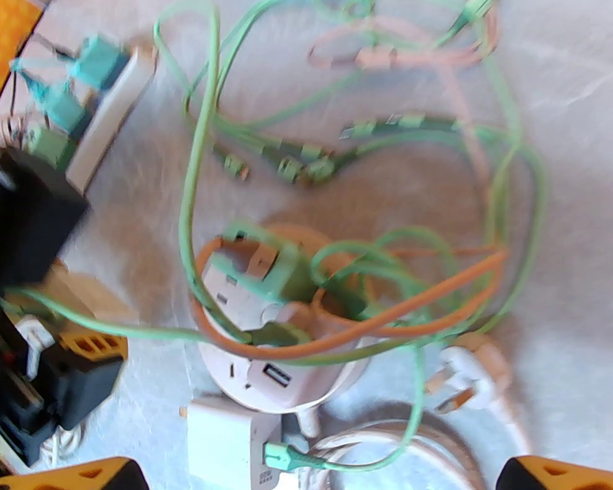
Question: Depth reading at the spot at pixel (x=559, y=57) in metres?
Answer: 0.215

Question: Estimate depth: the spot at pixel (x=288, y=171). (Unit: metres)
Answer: 0.259

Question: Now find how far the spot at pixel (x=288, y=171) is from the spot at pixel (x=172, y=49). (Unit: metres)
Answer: 0.202

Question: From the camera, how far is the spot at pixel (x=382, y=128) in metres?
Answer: 0.245

